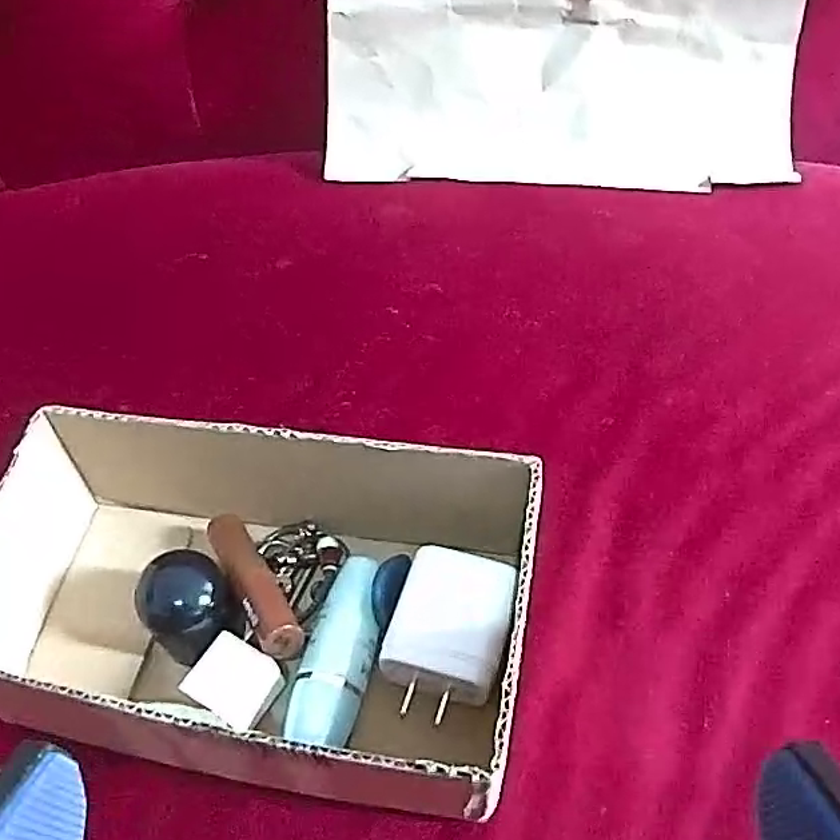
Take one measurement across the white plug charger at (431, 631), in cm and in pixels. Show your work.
True size ≈ 4.4 cm
Opposite edges: (390, 619), (504, 653)
Size in pixels = √((504 - 390)² + (653 - 619)²) = 119 px
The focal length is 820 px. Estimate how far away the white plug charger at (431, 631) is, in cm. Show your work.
Distance from the camera = focal length · true size / size in pixels = 820 · 4.4 / 119 = 30.3 cm
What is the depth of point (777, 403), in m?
0.375
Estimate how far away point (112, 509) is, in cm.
36.7
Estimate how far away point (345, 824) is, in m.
0.288
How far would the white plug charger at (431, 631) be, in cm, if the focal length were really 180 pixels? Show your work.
Distance from the camera = focal length · true size / size in pixels = 180 · 4.4 / 119 = 6.7 cm
